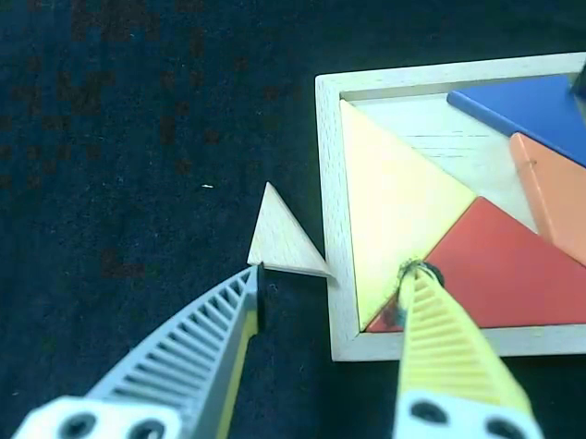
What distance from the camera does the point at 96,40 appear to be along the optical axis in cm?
20.9

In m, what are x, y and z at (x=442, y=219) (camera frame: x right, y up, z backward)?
(0.056, 0.000, -0.160)

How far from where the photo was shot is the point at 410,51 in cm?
19.1

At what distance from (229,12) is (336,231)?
12.6 centimetres

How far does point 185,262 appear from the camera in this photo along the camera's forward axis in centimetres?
16.7

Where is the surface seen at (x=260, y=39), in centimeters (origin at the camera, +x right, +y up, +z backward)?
(-1.6, 8.7, -20.1)

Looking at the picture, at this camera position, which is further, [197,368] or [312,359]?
[312,359]

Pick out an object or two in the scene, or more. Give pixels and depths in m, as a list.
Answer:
- big red triangle (515,266): 0.152 m
- big yellow triangle (394,201): 0.164 m
- plain wooden triangle (278,240): 0.159 m

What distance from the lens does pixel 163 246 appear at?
0.559ft

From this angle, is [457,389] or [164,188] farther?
[164,188]

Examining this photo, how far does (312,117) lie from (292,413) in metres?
0.118

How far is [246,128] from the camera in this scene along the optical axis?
0.608ft

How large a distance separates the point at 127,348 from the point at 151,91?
0.115 metres

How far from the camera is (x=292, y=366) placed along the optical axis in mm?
152

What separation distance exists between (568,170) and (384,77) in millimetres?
81

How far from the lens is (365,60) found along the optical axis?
19.2 cm

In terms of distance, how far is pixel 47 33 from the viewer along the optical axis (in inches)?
8.41
